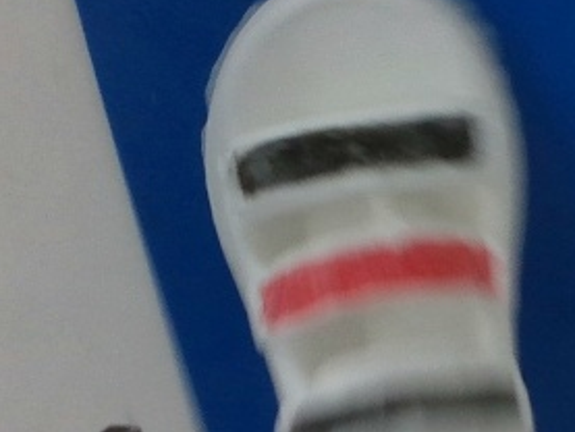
**What's the camera's distance to the shoe at (374, 316) in centimeters? Reply in plain English.**
17.2 centimetres, roughly.

**Does the spot at (86, 341) appear closer to the camera than the spot at (439, 175) in this picture?**
No.

**camera to the spot at (370, 169) distance pls
(Unit: centimeters) Reply in plain English.**
Roughly 17.9 centimetres.

**Give me the depth of the spot at (378, 142). (Unit: centimeters) Reply in plain English.**
The spot at (378, 142) sits about 17.9 centimetres away.

